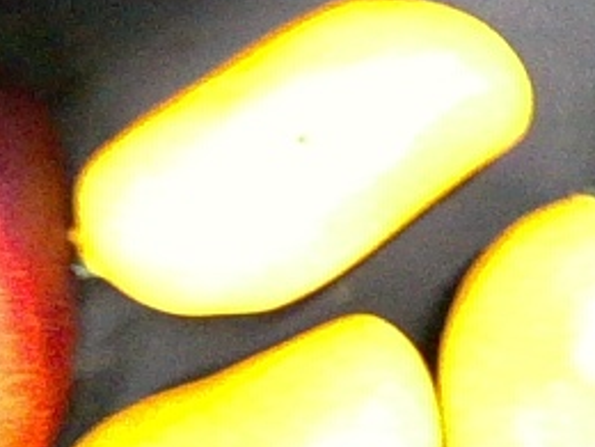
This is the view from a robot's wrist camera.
farther item, point (314, 306) vs point (401, 30):
point (314, 306)
camera-to-point (552, 69) distance (centimetres):
27.5
point (564, 218) distance from viewpoint (centimetres):
24.0
proximity winner point (223, 79) vs point (97, 67):
point (223, 79)
point (410, 177) depth (centimetres):
22.9
3D distance between point (410, 177) and point (314, 306) (centimetres):
5.6
dist point (97, 67) to point (552, 69) (centimetres):
13.3
distance point (564, 218) to point (401, 30) (centimetres):
6.2
